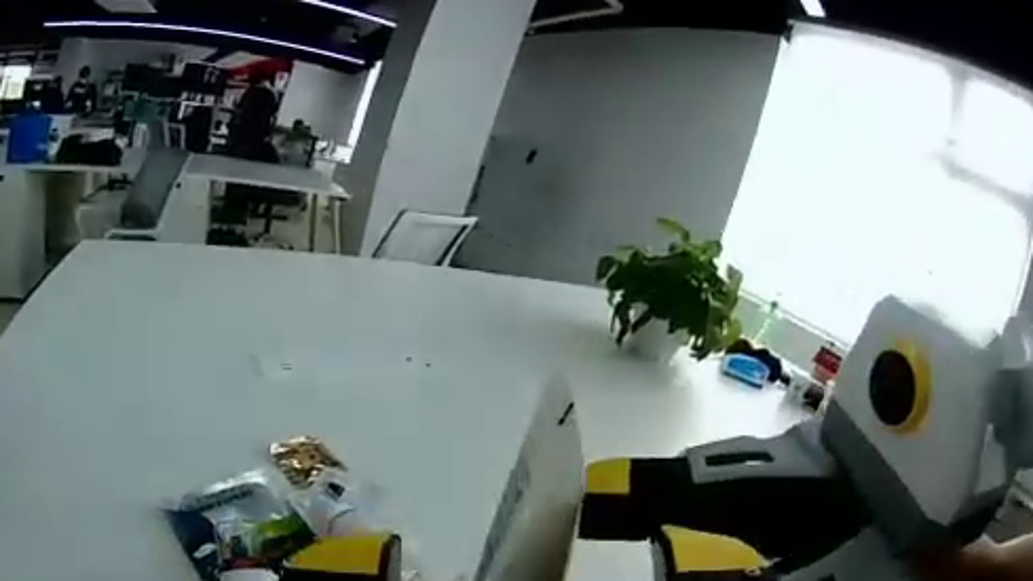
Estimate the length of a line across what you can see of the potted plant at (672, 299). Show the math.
Physical span ≈ 31.5 cm
Endpoints: (638, 248), (709, 354)
Span in pixels = √((709 - 638)² + (354 - 248)²) = 128 px
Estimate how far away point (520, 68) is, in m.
3.645
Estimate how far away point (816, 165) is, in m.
1.974
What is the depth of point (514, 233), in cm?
360.5
